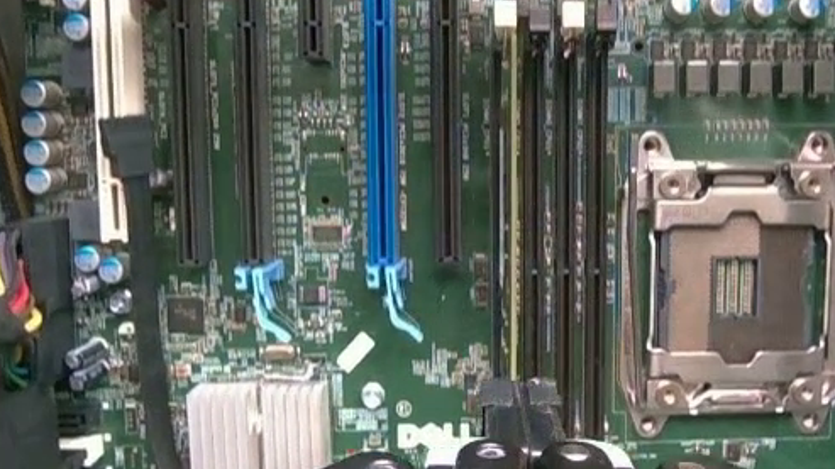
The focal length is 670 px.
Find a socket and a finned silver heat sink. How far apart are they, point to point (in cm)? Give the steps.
Socket: at (744, 281), depth ~ 22.3 cm
Finned silver heat sink: at (254, 441), depth ~ 21.9 cm
Offset in the image plane ~ 17.1 cm
Depth offset = 22.3 - 21.9 = 0.4 cm
Distance = sqrt(offset in the image plane**2 + depth offset**2) = sqrt(17.1**2 + 0.4**2) = 17.1 cm
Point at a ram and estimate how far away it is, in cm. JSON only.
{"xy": [512, 193], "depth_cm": 22.0}
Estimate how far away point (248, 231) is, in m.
0.21
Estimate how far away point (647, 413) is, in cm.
22.6
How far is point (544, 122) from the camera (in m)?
0.22
